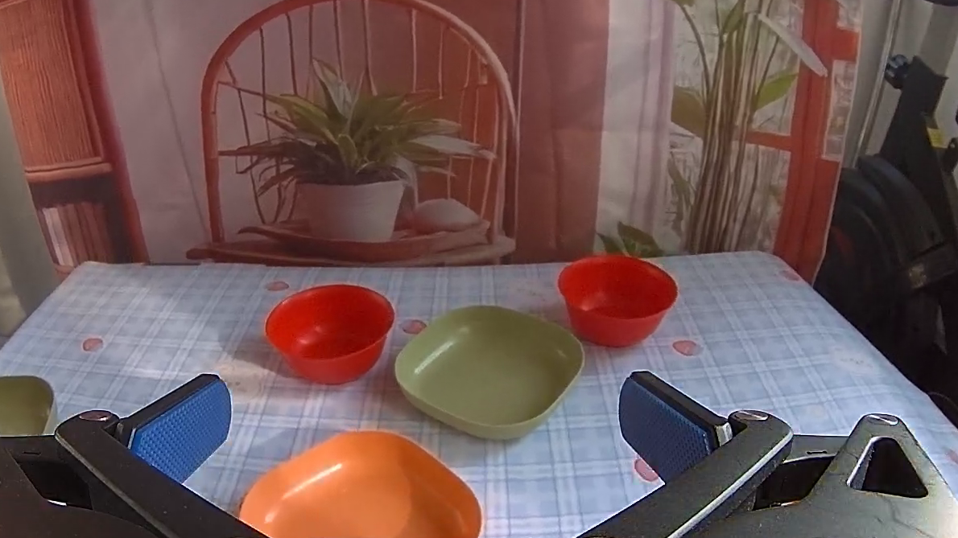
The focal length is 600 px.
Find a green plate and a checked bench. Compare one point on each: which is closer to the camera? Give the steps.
Green plate: at (489, 371), depth ≈ 53.9 cm
Checked bench: at (147, 318), depth ≈ 63.7 cm
Depths: 53.9 < 63.7
Answer: green plate
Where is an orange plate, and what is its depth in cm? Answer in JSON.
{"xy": [365, 491], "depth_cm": 41.4}
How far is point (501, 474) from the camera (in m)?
0.43
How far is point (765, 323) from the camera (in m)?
0.56
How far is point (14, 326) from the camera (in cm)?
142.0
